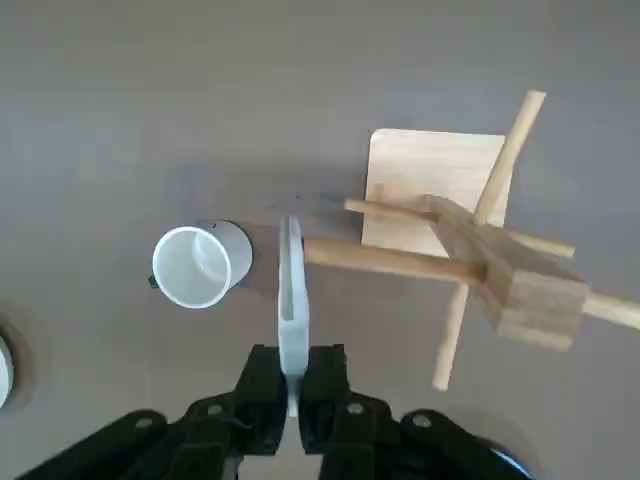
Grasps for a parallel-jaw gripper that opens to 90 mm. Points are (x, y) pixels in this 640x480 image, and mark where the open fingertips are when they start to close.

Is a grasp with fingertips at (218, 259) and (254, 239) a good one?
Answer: Yes

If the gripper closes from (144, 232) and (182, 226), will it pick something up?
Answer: No

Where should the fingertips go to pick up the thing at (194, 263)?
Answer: [[180, 219], [202, 261]]

